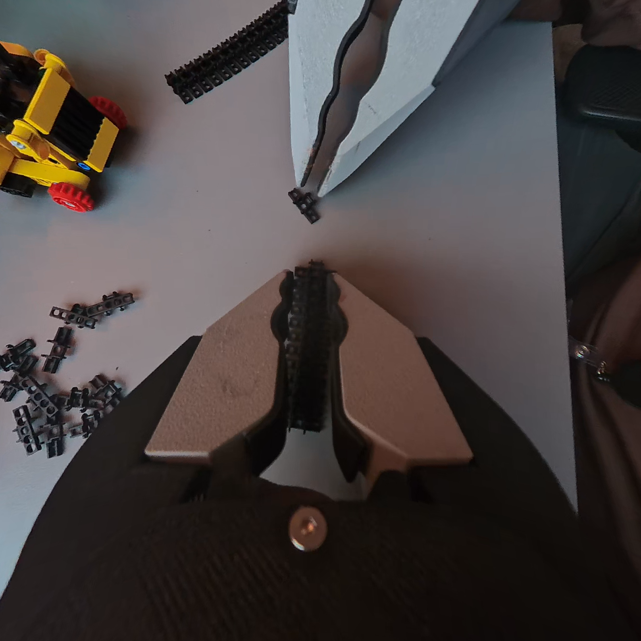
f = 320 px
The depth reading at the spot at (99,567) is five centimetres.
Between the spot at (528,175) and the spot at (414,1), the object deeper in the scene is the spot at (528,175).
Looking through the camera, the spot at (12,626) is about four centimetres away.
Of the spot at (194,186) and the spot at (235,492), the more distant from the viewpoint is the spot at (194,186).
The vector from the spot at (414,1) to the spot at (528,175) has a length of eleven centimetres.
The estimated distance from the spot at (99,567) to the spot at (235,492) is two centimetres.
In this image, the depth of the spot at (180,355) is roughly nine centimetres.
